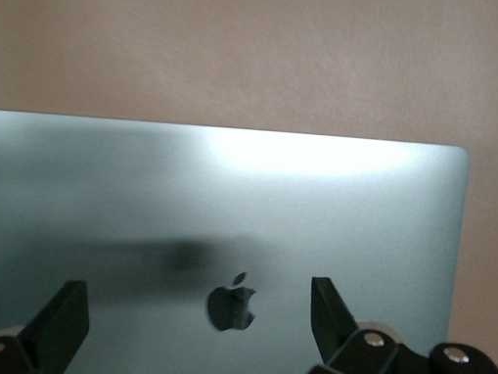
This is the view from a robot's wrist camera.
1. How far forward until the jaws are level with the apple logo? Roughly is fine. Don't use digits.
sixty-seven millimetres
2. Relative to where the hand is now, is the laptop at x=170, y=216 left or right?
left
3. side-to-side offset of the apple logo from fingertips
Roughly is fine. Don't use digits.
twelve millimetres right
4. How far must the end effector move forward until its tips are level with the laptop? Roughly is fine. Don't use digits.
sixty-three millimetres
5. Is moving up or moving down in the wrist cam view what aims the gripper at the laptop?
up
